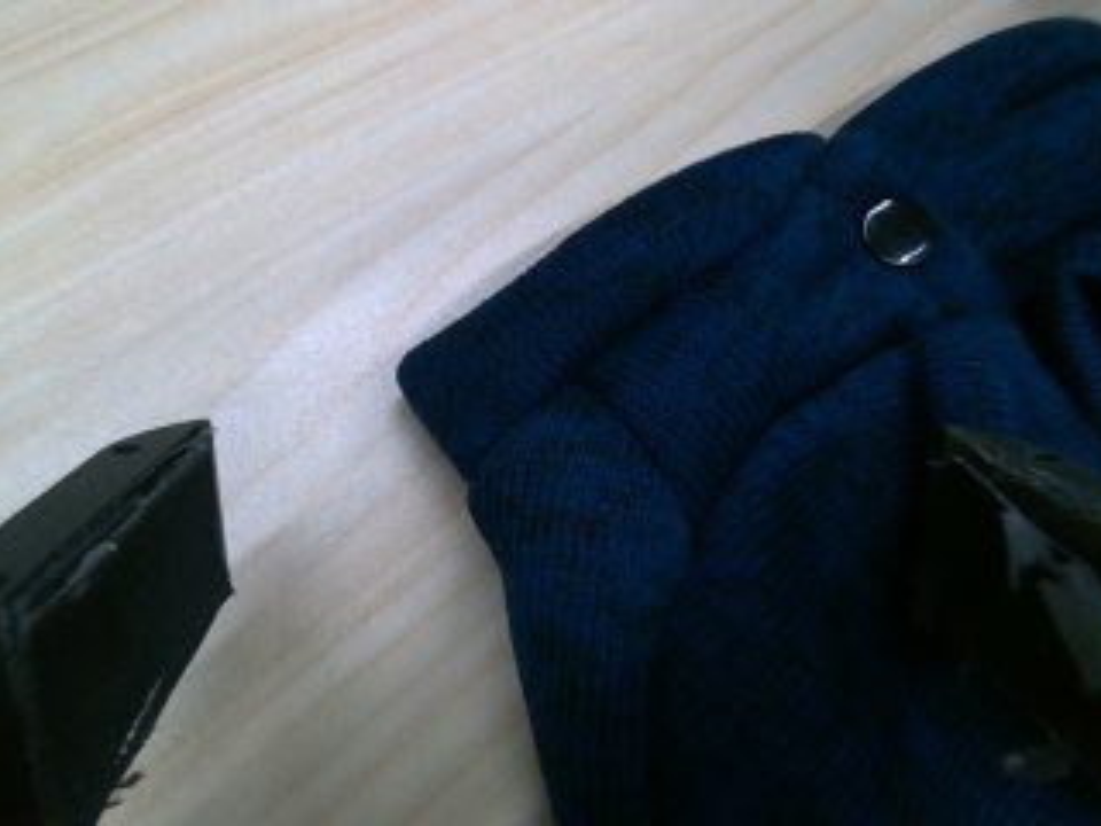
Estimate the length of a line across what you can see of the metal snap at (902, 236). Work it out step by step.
True size ≈ 1.0 cm
Edge pixels: (873, 207), (921, 256)
Size in the image = √((921 − 873)² + (256 − 207)²) = 69 px
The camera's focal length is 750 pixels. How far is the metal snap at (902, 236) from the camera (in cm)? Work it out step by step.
Depth = focal length × true size / size in the image = 750 × 1.0 / 69 = 10.9 cm
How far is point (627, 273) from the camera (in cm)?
10.1
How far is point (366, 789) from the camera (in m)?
0.109
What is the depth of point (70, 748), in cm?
6.4
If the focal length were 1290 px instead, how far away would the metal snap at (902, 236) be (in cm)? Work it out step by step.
Depth = focal length × true size / size in the image = 1290 × 1.0 / 69 = 18.7 cm
